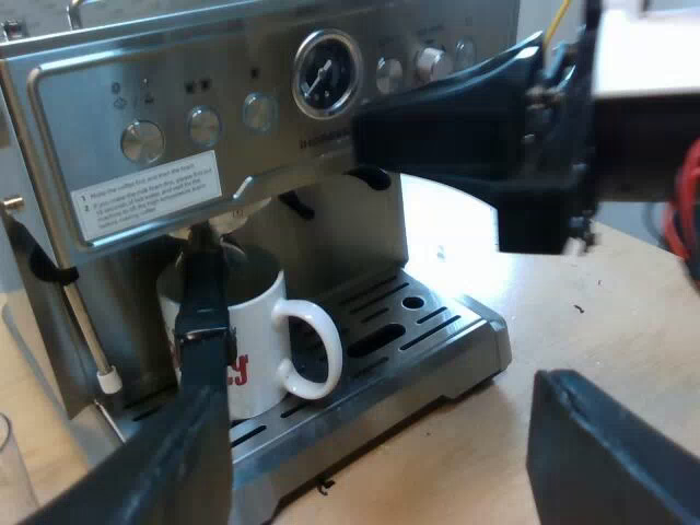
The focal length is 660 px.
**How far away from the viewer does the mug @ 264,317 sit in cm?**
42

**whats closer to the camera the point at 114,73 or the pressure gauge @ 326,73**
point at 114,73

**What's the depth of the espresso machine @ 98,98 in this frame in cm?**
28

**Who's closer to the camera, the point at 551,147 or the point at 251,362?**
point at 551,147

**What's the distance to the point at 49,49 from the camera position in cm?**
26

